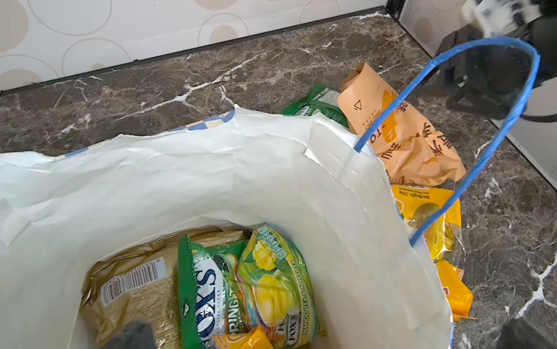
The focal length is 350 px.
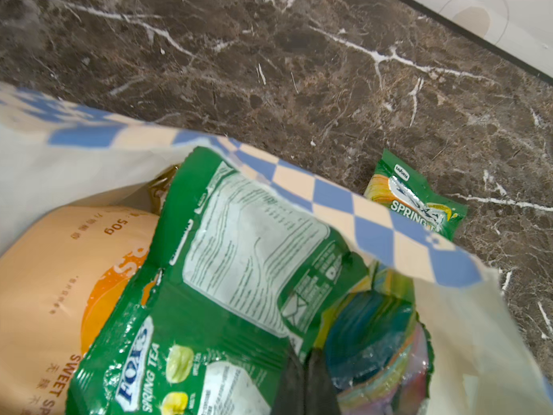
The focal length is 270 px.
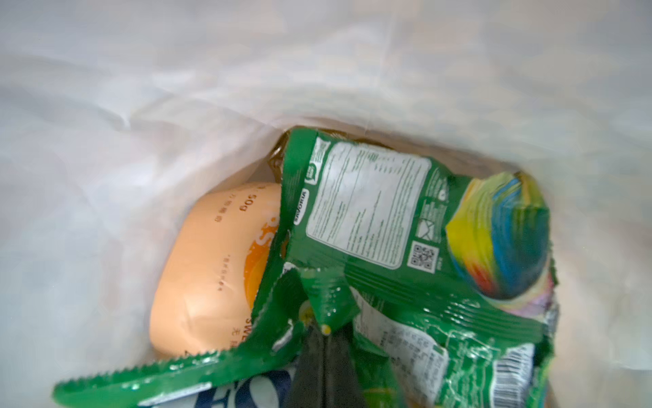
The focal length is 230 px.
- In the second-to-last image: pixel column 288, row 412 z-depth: 64 millimetres
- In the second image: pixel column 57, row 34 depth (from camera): 338 millimetres
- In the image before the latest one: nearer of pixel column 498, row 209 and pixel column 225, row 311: pixel column 225, row 311
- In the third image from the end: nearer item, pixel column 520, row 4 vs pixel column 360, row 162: pixel column 360, row 162
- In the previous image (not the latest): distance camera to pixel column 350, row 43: 356 millimetres
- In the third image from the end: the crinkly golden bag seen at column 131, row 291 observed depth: 366 millimetres
